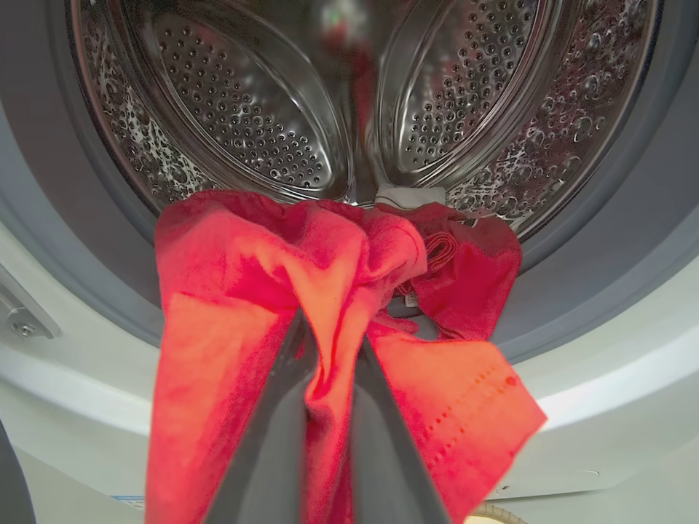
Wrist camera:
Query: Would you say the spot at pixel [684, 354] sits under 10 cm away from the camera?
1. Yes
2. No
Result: 2
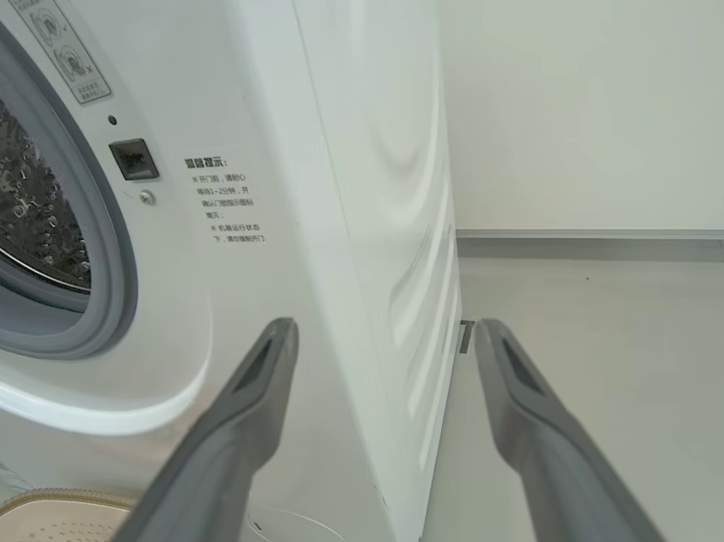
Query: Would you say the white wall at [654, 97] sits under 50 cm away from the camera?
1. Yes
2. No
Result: 2
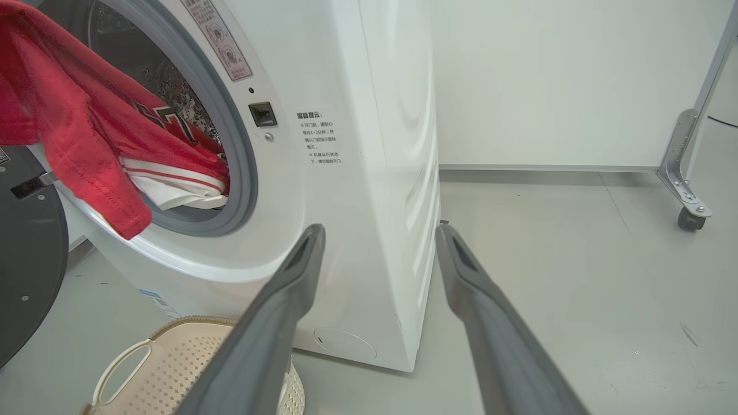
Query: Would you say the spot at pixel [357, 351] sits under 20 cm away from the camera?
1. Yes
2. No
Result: 2
